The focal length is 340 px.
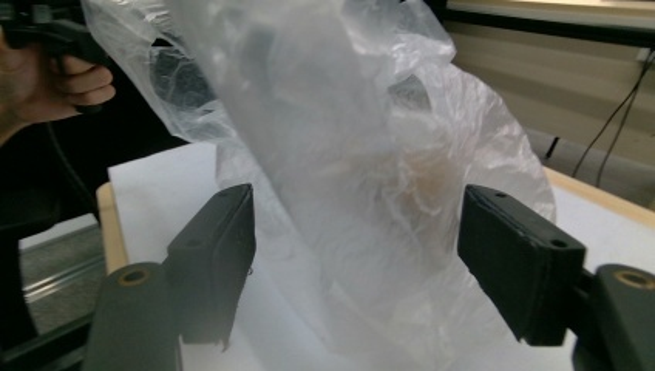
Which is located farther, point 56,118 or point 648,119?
point 648,119

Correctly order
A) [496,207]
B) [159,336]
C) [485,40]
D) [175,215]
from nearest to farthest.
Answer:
[159,336]
[496,207]
[175,215]
[485,40]

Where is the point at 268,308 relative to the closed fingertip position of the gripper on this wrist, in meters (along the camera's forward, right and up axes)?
(0.200, -0.064, -0.108)

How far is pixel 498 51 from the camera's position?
145.0cm

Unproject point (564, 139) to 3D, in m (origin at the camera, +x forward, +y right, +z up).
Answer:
(1.499, 1.069, 0.203)

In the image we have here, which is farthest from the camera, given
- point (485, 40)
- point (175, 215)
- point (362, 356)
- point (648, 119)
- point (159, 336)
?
point (485, 40)

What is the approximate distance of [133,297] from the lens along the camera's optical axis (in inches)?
2.22

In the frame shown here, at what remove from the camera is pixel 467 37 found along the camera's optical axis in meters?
1.525

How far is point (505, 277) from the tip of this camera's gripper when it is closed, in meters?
0.050

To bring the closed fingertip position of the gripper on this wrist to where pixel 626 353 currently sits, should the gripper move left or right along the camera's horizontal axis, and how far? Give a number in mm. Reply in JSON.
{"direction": "right", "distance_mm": 35}

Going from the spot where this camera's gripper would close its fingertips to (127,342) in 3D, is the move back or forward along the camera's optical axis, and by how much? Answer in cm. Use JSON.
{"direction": "back", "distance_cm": 6.5}

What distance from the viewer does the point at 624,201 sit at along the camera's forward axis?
0.430 metres

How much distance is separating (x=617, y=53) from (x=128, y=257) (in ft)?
5.076

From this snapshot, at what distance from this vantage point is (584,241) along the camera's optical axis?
1.206ft

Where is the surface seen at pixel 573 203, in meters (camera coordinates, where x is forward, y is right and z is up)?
(0.423, 0.314, -0.023)

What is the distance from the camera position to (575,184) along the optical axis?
46.7cm

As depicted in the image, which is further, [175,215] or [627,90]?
[627,90]

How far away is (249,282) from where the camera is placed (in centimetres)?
34.0

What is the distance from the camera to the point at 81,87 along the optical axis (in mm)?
304

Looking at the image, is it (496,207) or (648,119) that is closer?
(496,207)

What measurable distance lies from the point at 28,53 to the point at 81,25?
48mm

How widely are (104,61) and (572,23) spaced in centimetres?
112.7

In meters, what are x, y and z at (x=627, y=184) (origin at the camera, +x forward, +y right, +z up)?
(1.351, 1.220, 0.002)

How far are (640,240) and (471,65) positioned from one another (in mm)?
1399

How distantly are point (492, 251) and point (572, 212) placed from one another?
0.418m

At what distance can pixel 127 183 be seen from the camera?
0.508m

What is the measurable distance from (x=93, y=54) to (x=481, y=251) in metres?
0.328
